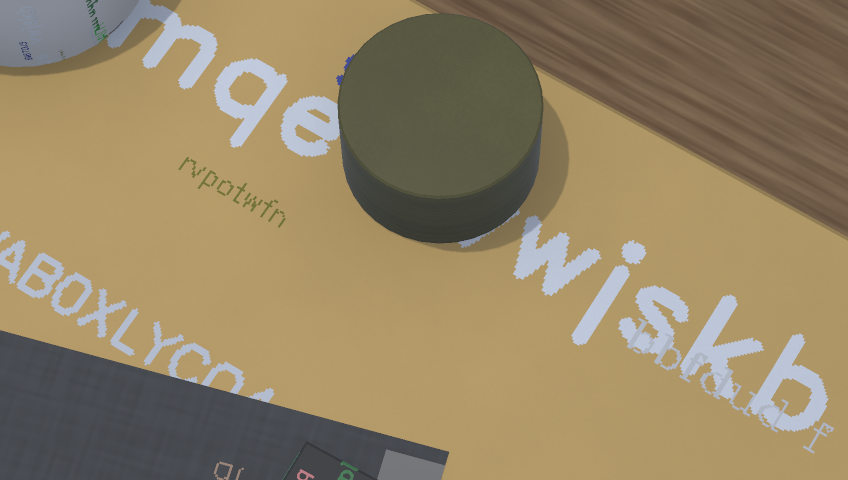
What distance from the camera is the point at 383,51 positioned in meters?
0.69

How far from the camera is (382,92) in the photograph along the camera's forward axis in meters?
0.68

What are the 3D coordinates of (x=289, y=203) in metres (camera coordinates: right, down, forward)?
(-0.039, -0.011, 0.708)

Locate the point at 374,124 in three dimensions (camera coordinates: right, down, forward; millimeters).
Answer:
(-14, -32, 681)

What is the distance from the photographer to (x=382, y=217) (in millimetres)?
698

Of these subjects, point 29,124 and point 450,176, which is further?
point 29,124

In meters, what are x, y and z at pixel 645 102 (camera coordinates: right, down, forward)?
(0.143, -0.089, 1.580)

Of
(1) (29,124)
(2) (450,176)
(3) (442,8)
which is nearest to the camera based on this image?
(2) (450,176)

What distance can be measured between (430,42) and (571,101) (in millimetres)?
53

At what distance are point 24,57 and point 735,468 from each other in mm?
237

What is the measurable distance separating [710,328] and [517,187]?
0.07 m

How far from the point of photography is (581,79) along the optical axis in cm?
158.7

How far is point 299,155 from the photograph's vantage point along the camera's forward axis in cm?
71.4

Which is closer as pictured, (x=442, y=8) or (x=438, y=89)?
(x=438, y=89)

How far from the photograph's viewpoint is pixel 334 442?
2.228 feet

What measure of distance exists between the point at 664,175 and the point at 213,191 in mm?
131

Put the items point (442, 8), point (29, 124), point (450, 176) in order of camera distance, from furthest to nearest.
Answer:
1. point (442, 8)
2. point (29, 124)
3. point (450, 176)

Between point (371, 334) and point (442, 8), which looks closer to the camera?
point (371, 334)

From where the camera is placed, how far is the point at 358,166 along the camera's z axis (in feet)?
2.23

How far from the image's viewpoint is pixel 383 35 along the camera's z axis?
0.69m

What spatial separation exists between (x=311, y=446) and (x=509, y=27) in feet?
3.36

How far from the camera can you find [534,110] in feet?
2.24

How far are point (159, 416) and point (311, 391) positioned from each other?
1.69 inches
